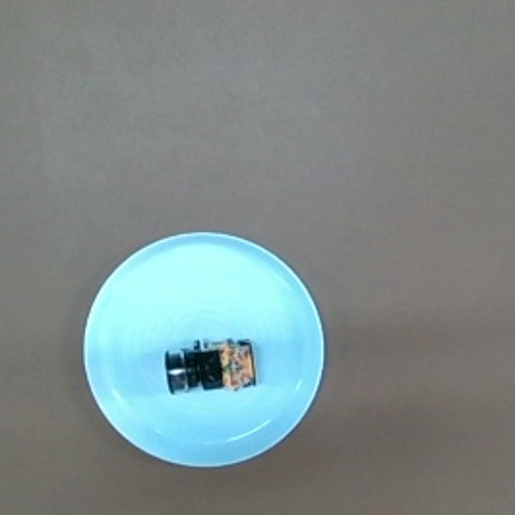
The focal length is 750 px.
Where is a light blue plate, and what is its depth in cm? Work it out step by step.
Pixel: (184, 291)
Edge pixels: (84, 349), (322, 349)
Size in the image = 322 - 84 = 238 px
True size ≈ 18.5 cm
Depth = focal length × true size / size in the image = 750 × 18.5 / 238 = 58.3 cm
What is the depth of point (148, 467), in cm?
60.9
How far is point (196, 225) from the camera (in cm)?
58.1
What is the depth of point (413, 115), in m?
0.58
